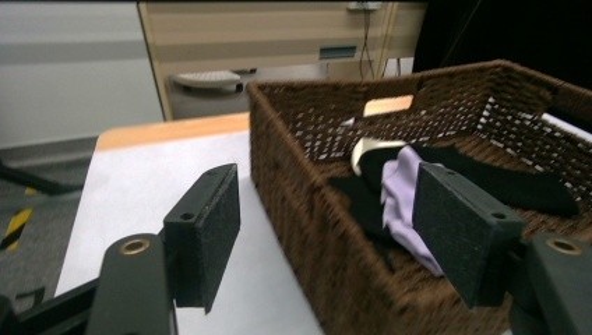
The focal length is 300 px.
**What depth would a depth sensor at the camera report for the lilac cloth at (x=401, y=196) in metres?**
0.324

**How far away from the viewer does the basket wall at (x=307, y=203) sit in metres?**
0.206

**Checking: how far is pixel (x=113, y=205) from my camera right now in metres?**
0.329

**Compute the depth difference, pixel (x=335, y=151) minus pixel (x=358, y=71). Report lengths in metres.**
-1.424

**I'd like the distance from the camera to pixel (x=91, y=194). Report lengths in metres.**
0.339

